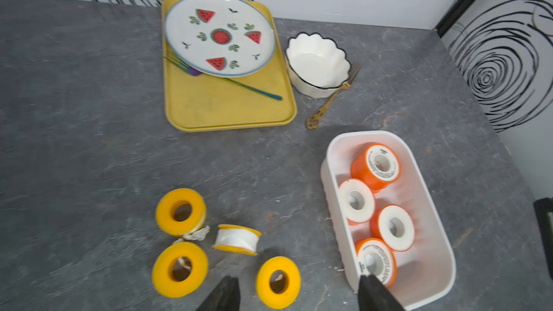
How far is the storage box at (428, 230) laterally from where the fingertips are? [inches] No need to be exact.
right by 8 inches
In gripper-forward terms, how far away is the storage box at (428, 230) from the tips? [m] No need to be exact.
around 0.21 metres
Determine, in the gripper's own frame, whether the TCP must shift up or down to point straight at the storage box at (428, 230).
down
